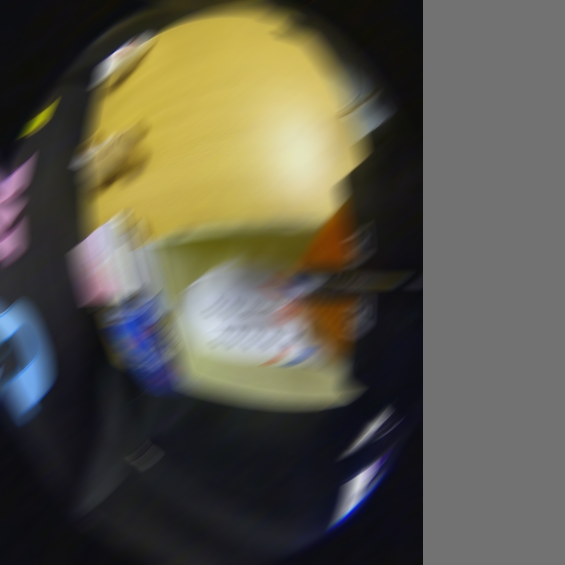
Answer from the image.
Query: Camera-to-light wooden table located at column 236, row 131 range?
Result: 25.6 cm.
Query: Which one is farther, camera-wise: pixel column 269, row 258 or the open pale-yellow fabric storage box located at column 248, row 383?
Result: Pixel column 269, row 258.
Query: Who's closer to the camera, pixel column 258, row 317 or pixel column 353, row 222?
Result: Pixel column 353, row 222.
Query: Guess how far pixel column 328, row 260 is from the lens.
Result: 9.0 cm.
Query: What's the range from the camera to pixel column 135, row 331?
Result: 43.0 cm.
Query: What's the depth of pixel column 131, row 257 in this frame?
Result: 35.6 cm.
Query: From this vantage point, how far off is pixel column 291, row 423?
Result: 60.6 cm.
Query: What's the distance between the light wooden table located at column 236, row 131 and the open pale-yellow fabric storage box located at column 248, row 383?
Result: 38.3 cm.
